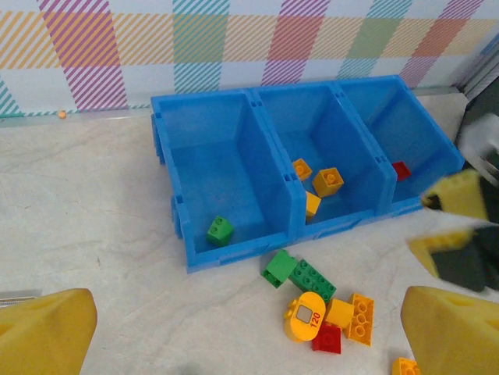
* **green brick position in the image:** (220, 230)
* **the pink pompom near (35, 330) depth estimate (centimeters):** No pink pompom in this image.
